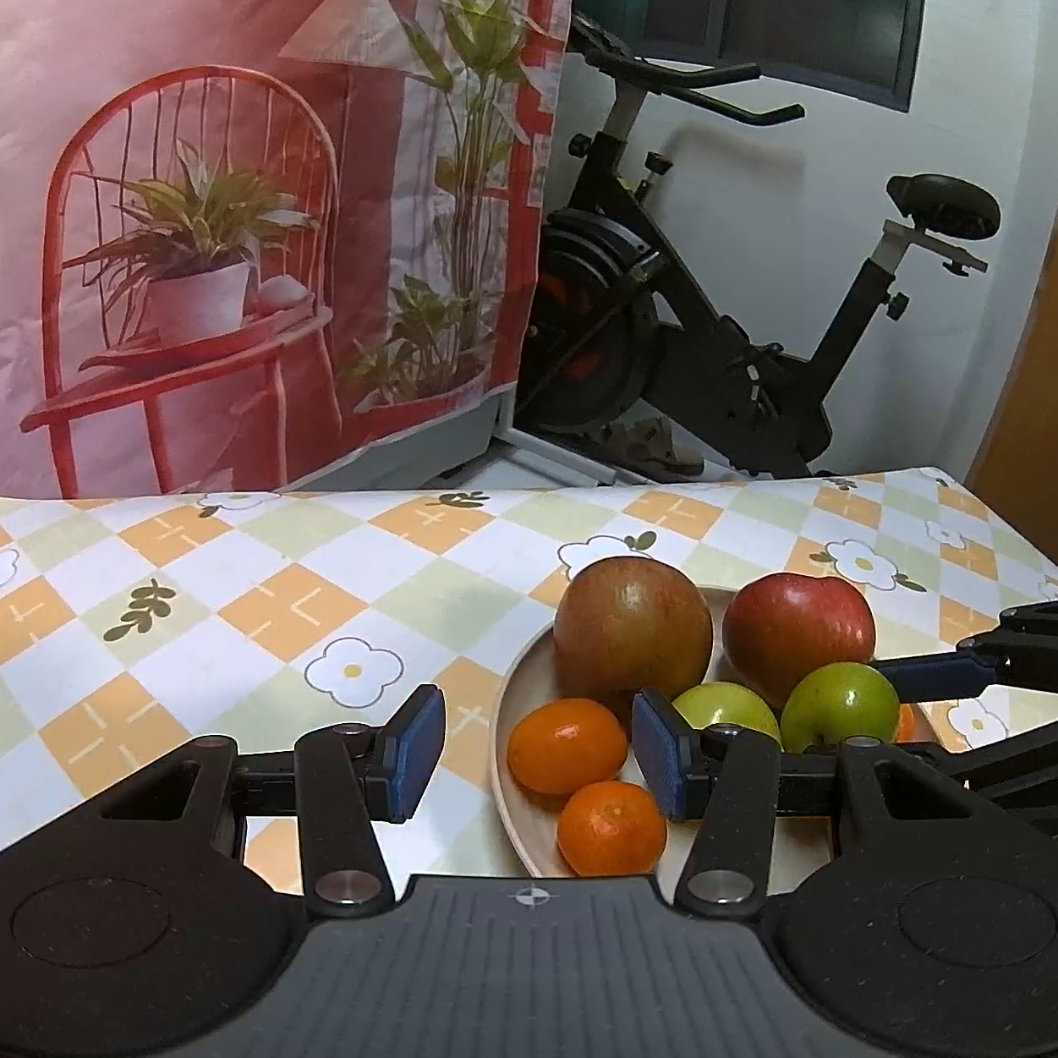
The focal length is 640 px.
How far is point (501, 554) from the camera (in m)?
0.351
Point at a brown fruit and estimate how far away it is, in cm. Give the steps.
Position in the image: (633, 622)
Opposite edges: (553, 629), (712, 627)
Size in the image = √((712 - 553)² + (629 - 627)²) = 159 px
Real size ≈ 6.2 cm
Depth = focal length × real size / size in the image = 640 × 6.2 / 159 = 25.0 cm
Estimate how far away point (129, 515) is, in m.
0.340
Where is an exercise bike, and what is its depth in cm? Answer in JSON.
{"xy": [600, 348], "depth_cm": 126.3}
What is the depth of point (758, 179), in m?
1.160
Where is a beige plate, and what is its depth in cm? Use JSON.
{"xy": [529, 683], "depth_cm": 24.8}
